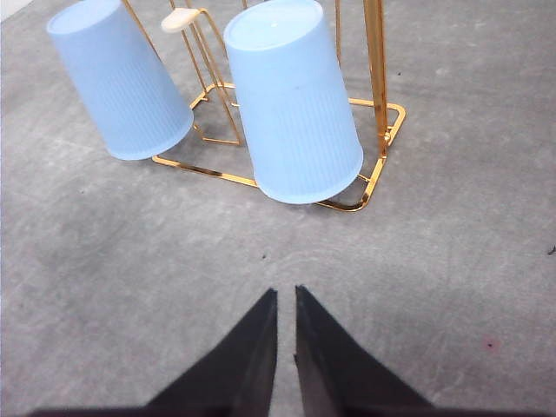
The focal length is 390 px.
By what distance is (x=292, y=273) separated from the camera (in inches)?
11.15

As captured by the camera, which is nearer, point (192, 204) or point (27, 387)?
point (27, 387)

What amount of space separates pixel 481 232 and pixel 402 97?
0.158 m

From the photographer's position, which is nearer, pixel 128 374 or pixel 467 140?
pixel 128 374

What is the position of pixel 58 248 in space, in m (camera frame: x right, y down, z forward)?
(-0.203, 0.036, 0.353)

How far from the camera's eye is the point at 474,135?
0.322m

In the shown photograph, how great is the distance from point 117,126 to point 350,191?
0.193 meters

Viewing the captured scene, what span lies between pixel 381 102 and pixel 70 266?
0.286 metres

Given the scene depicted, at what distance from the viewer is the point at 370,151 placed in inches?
13.29

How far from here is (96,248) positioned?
0.341 metres

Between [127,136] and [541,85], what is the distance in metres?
0.353

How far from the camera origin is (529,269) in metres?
0.246

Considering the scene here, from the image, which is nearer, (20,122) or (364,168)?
(364,168)

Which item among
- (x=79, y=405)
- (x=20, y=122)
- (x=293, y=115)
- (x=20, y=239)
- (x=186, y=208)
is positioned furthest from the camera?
(x=20, y=122)

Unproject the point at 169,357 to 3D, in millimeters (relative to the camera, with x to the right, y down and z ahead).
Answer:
(-78, 101, 265)

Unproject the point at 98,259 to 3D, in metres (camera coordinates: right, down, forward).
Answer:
(-0.158, 0.044, 0.334)

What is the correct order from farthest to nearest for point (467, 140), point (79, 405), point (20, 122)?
1. point (20, 122)
2. point (467, 140)
3. point (79, 405)

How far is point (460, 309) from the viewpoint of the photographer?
241mm

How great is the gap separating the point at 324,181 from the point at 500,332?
13.7 centimetres

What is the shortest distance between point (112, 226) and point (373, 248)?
231 millimetres

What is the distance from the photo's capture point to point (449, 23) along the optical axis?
0.425 meters

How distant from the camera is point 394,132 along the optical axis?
1.116ft

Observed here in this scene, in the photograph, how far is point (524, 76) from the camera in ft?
1.150
